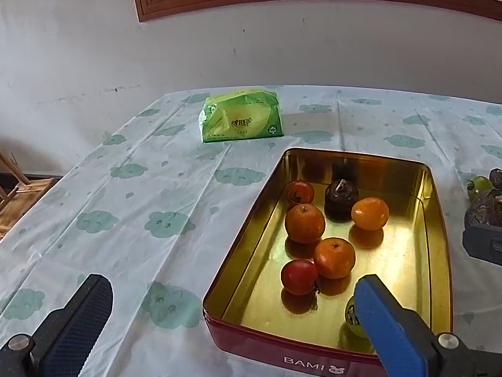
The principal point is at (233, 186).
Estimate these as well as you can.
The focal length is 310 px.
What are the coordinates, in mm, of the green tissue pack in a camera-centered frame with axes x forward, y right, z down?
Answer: [484, 11, -123]
